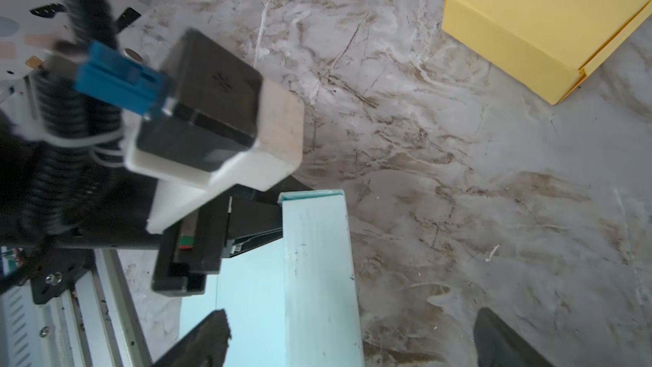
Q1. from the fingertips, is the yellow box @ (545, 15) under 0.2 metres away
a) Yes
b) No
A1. b) No

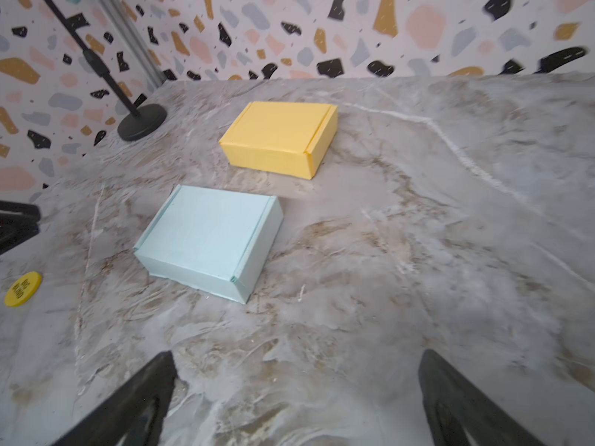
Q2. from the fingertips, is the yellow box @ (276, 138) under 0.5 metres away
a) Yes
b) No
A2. a) Yes

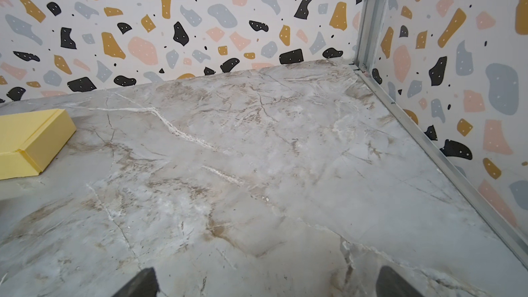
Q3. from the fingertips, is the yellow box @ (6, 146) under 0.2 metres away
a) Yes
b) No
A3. b) No

